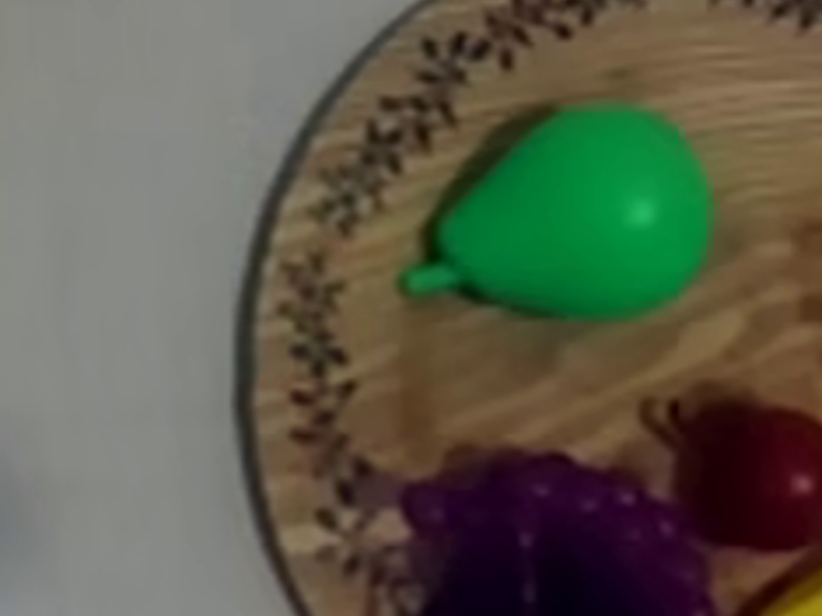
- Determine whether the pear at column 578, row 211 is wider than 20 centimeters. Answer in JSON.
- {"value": false}
